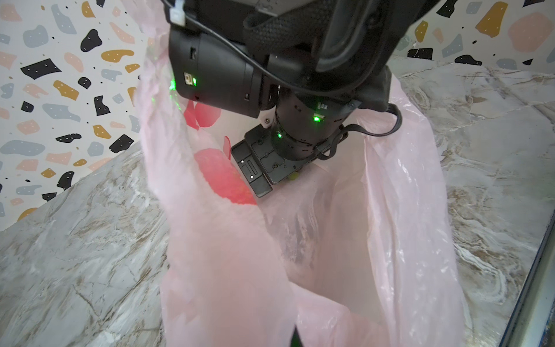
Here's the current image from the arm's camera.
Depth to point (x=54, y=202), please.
44.6 cm
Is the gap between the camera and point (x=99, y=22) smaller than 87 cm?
Yep
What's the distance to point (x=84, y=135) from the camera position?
48.3 cm
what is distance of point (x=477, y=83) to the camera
38.0 cm
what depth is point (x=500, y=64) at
44.0 cm
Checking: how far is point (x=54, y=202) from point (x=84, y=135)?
16.2 cm
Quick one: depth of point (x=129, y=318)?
24.9 cm
